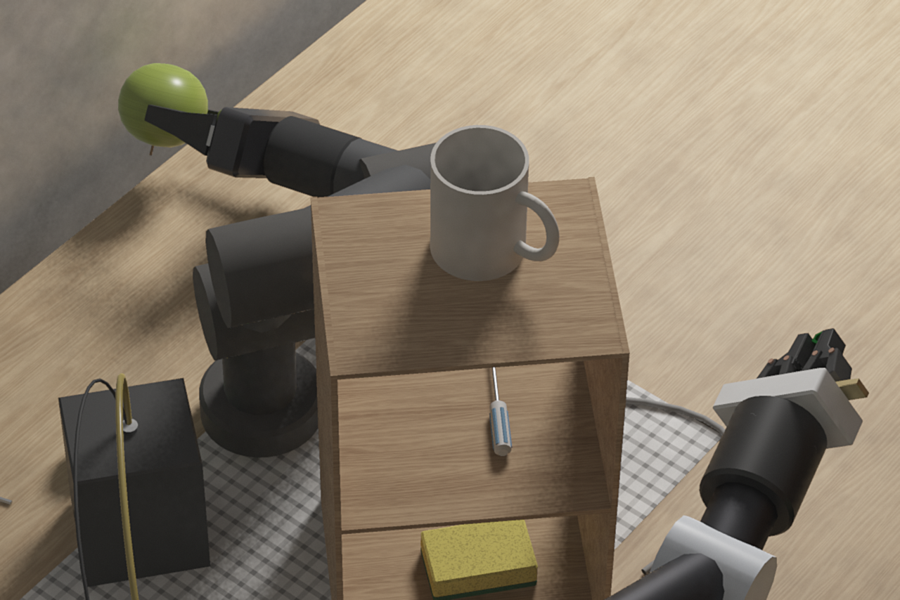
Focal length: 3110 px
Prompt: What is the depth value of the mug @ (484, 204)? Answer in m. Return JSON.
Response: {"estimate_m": 2.33}

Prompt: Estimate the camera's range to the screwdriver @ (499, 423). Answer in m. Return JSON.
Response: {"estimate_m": 2.52}

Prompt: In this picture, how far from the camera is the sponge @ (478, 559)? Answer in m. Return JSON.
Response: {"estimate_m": 2.64}

